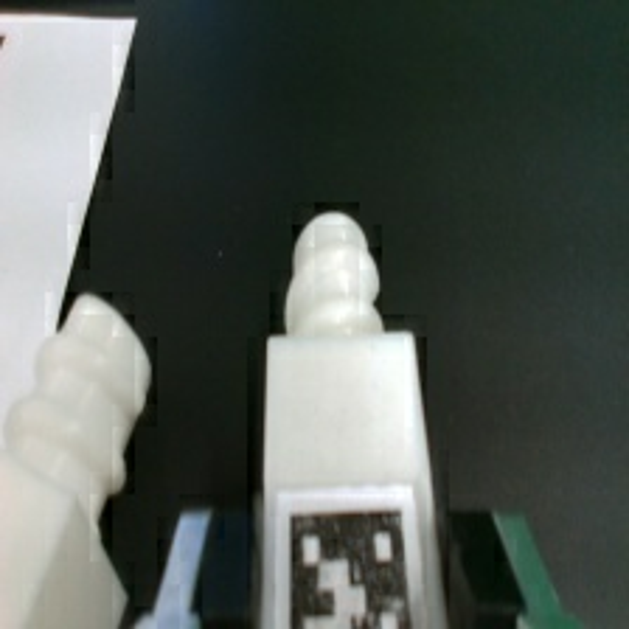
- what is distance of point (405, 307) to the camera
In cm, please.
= 13
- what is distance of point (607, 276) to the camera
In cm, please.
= 14
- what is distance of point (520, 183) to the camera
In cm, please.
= 15
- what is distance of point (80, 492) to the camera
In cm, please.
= 8
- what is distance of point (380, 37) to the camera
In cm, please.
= 18
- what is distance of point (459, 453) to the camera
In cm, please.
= 11
